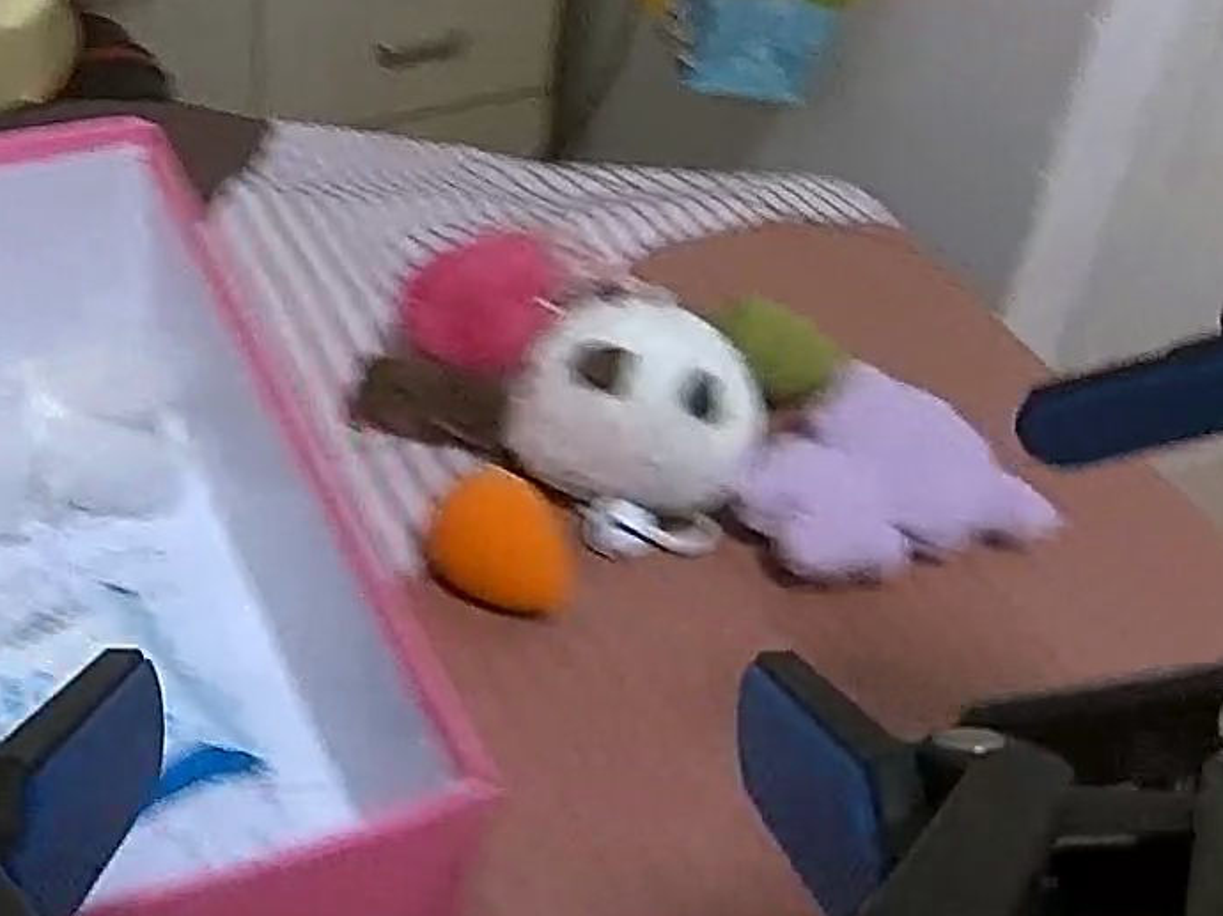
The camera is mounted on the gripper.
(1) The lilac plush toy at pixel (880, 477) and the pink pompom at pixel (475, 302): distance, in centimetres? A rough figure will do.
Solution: 16 centimetres
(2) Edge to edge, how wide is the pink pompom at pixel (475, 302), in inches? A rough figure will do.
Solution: 2 inches
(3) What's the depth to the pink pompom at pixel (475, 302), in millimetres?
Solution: 474 millimetres
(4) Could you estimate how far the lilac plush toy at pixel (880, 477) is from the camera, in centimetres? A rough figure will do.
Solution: 45 centimetres
